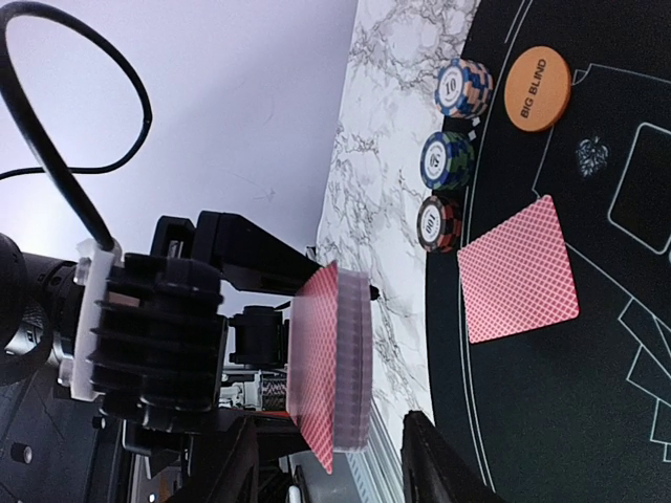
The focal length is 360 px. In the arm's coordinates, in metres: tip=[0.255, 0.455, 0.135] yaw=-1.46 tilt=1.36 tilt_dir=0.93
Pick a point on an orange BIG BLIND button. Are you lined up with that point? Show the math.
Orange BIG BLIND button: at (539, 78)
Spot straight below the gripper: (588, 380)
Error right in the picture ~ 0.012 m (measured parallel to the ground, though from here the point appears left of the landing spot)
Error up in the picture ~ 0.153 m
Picture right, in the arm's axes = (cos(yaw), sin(yaw)) = (cos(-1.46), sin(-1.46)) = (0.111, -0.994)
Picture up, in the arm's axes = (-sin(yaw), cos(yaw)) = (0.994, 0.111)
Move = error right * picture right + error up * picture up = 0.012 * (0.111, -0.994) + 0.153 * (0.994, 0.111) = (0.153, 0.005) m
Goal = tip + move = (0.255, 0.455) + (0.153, 0.005) = (0.408, 0.460) m
Distance to move = sqrt(0.153**2 + 0.005**2) = 0.153 m
Lined up (within 0.02 m)? 0.153 >= 0.02, so no
